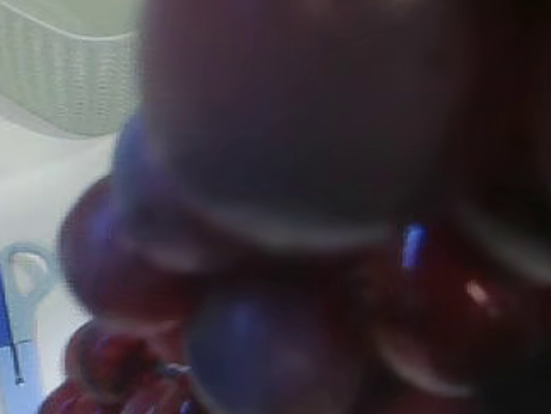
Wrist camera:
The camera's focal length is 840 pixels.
From the camera's viewpoint, the closer of pixel <480, 324> and pixel <57, 123> is pixel <480, 324>.
Looking at pixel <31, 358> and pixel <103, 157>, the one further back is pixel <103, 157>.
Pixel <120, 17> sits deeper in the scene than pixel <290, 309>, by 17.0 inches.
From pixel <120, 17> to pixel <31, 358> it is 9.4 inches.
Going straight from pixel <86, 5> to pixel <103, 157> covers 5.0 inches.
